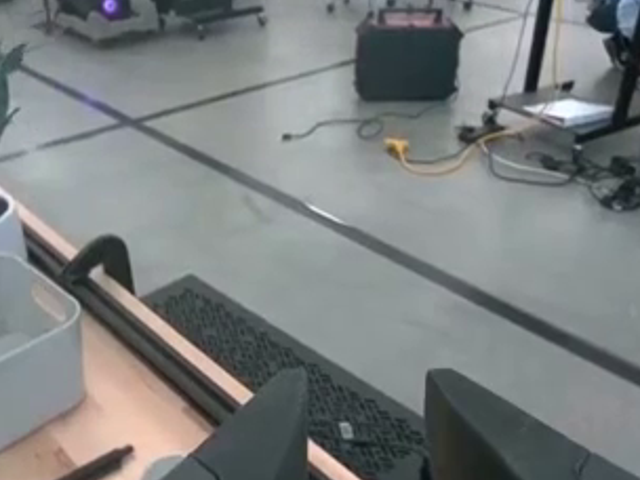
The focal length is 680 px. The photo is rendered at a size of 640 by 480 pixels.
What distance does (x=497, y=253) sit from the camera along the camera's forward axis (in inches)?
94.26

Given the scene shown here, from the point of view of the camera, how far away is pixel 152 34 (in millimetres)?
4947

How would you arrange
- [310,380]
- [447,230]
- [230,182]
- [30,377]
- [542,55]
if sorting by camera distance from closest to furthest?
1. [30,377]
2. [310,380]
3. [447,230]
4. [230,182]
5. [542,55]

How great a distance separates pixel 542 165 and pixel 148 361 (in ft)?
9.018

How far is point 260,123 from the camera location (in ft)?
11.394

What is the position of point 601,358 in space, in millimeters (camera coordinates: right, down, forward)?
(780, 332, 1905)

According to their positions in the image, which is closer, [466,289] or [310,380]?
[310,380]

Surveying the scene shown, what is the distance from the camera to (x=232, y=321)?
1.069m

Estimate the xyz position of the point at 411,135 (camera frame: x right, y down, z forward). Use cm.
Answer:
(44.0, -49.9, 335.0)

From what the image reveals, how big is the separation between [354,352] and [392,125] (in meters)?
1.797

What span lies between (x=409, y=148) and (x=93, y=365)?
2770mm

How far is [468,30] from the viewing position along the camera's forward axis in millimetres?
4963

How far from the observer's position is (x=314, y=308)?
2.106 metres

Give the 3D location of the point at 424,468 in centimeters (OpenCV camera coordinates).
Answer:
(12.6, 27.6, 81.6)

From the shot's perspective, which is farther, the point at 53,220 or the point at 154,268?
the point at 53,220

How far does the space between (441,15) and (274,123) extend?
110.5cm

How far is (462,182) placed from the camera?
9.544 ft

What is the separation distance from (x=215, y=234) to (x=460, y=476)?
8.027ft

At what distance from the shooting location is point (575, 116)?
3.154 meters

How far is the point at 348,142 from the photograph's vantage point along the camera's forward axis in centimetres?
326.6

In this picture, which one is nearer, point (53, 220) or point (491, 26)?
point (53, 220)

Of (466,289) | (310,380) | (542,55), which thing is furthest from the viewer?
(542,55)

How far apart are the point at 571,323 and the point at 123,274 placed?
1666 millimetres
